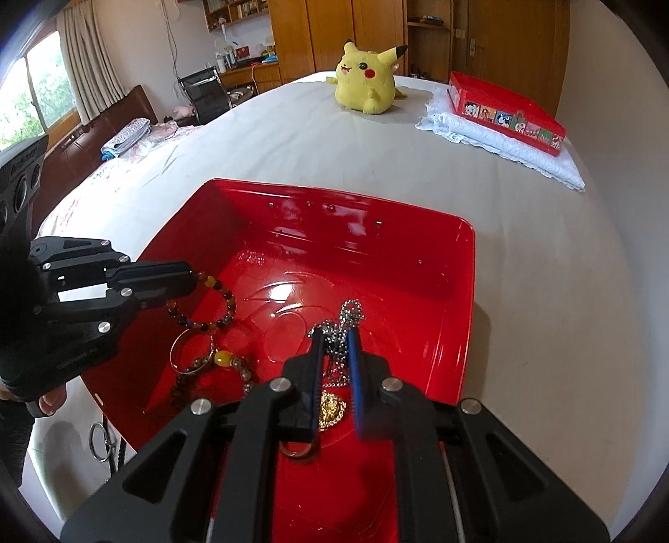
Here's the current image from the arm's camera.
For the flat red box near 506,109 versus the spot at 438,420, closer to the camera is the spot at 438,420.
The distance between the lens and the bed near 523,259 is 22 centimeters.
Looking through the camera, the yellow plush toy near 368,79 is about 38 centimeters away.
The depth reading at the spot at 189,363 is 19 centimeters.
